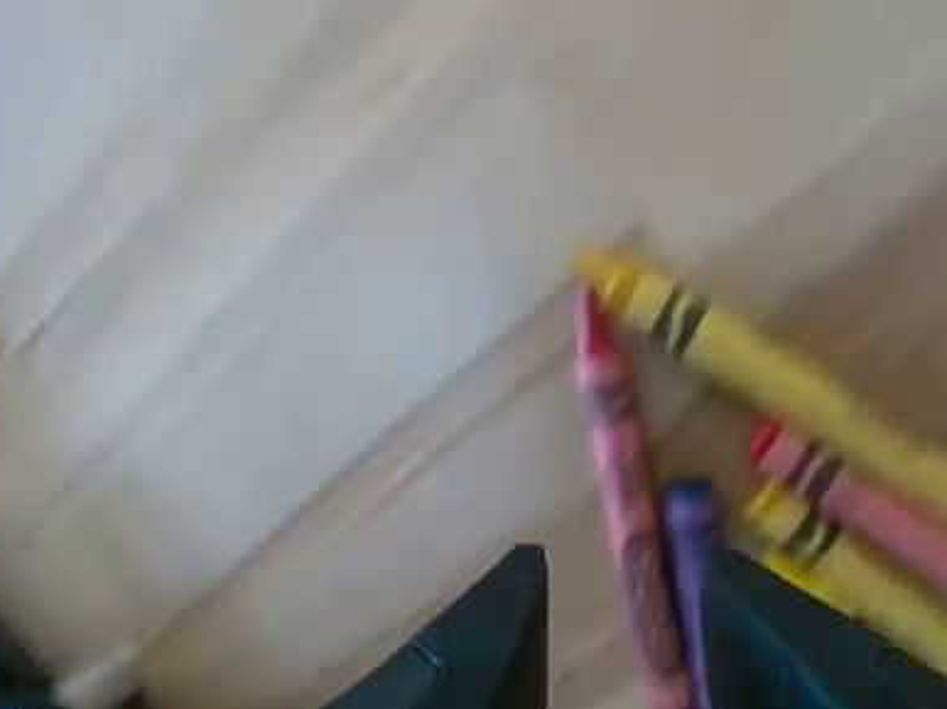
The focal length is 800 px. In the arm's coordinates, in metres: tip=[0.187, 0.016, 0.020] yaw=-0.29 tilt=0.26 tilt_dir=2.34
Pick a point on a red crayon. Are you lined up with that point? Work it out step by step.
Red crayon: at (617, 433)
Where the gripper would land: (658, 518)
Gap right in the image ≈ -0.008 m
Gap up in the image ≈ 0.015 m
Image right, in the arm's axes = (cos(yaw), sin(yaw)) = (cos(-0.29), sin(-0.29)) = (0.958, -0.286)
Image up, in the arm's axes = (-sin(yaw), cos(yaw)) = (0.286, 0.958)
Move = gap right × image right + gap up × image up = -0.008 × (0.958, -0.286) + 0.015 × (0.286, 0.958) = (-0.003, 0.017) m
New position = tip + move = (0.187, 0.016) + (-0.003, 0.017) = (0.184, 0.033) m
Distance to move = √((-0.003)² + 0.017²) = 0.017 m
Lined up (within 0.02 m)? 0.017 < 0.02, so yes
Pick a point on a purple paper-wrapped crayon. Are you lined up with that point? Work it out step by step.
Purple paper-wrapped crayon: at (688, 494)
Where the gripper would land: (658, 518)
Gap right in the image ≈ 0.005 m
Gap up in the image ≈ 0.006 m
Image right, in the arm's axes = (cos(yaw), sin(yaw)) = (cos(-0.29), sin(-0.29)) = (0.958, -0.286)
Image up, in the arm's axes = (-sin(yaw), cos(yaw)) = (0.286, 0.958)
Move = gap right × image right + gap up × image up = 0.005 × (0.958, -0.286) + 0.006 × (0.286, 0.958) = (0.007, 0.004) m
New position = tip + move = (0.187, 0.016) + (0.007, 0.004) = (0.194, 0.020) m
Distance to move = √(0.007² + 0.004²) = 0.008 m
Lined up (within 0.02 m)? 0.008 < 0.02, so yes
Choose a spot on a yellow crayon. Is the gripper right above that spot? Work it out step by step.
Yellow crayon: at (705, 334)
Where the gripper would land: (658, 518)
Gap right in the image ≈ 0.007 m
Gap up in the image ≈ 0.032 m
Image right, in the arm's axes = (cos(yaw), sin(yaw)) = (cos(-0.29), sin(-0.29)) = (0.958, -0.286)
Image up, in the arm's axes = (-sin(yaw), cos(yaw)) = (0.286, 0.958)
Move = gap right × image right + gap up × image up = 0.007 × (0.958, -0.286) + 0.032 × (0.286, 0.958) = (0.016, 0.029) m
New position = tip + move = (0.187, 0.016) + (0.016, 0.029) = (0.203, 0.045) m
Distance to move = √(0.016² + 0.029²) = 0.033 m
Lined up (within 0.02 m)? 0.033 ≥ 0.02, so no
